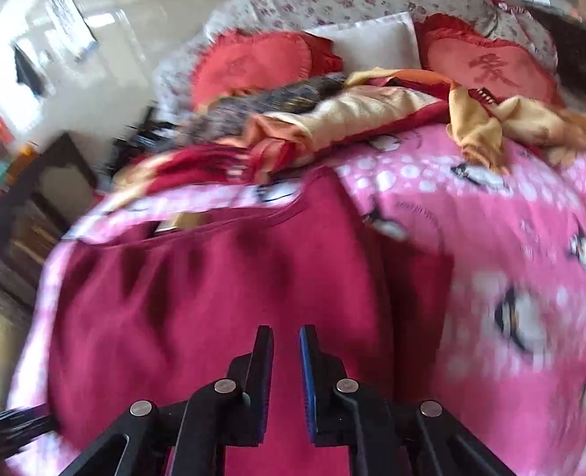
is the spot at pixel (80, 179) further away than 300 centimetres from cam No
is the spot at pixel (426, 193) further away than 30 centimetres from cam No
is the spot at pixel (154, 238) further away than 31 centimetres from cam No
